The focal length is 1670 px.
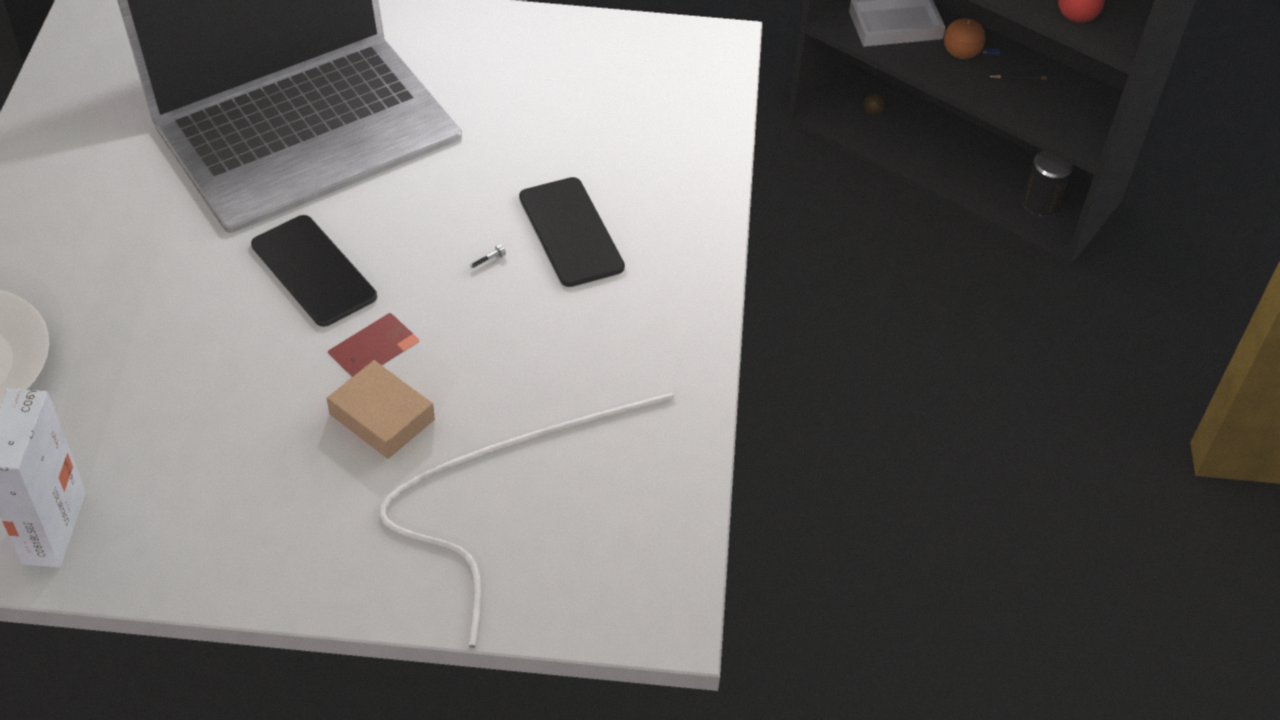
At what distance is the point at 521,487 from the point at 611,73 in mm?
643

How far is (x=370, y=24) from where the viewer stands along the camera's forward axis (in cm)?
209.5

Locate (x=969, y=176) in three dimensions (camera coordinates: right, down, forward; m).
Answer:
(0.646, -0.360, 3.283)

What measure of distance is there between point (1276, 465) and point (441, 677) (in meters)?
1.429

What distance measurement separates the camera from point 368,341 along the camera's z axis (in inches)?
71.55

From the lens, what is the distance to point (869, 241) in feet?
10.427

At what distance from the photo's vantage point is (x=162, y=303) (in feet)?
6.042

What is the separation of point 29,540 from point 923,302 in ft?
6.165

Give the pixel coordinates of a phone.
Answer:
[314, 270]

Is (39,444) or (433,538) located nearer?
(39,444)

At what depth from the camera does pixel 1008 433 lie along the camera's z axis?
2900mm

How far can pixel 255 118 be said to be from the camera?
6.610ft

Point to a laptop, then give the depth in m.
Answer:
(279, 98), 2.039 m

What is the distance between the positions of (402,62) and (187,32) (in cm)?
26.9

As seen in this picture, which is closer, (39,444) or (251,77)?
(39,444)

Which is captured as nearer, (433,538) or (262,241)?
(433,538)

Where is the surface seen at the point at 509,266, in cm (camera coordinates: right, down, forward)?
(-14.8, -10.6, 189.6)

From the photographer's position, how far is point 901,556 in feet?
8.961

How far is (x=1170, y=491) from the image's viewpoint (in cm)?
283.5
